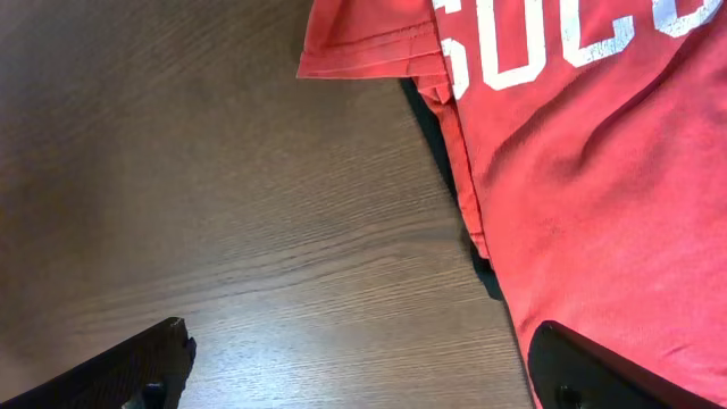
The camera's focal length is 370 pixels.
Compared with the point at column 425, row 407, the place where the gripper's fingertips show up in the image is higher.
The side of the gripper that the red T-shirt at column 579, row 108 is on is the right.
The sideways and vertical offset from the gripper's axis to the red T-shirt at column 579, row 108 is 10.1 cm right and 4.1 cm up.
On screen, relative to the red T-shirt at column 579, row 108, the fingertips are lower.
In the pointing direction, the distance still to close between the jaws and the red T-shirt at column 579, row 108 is 10.1 cm.
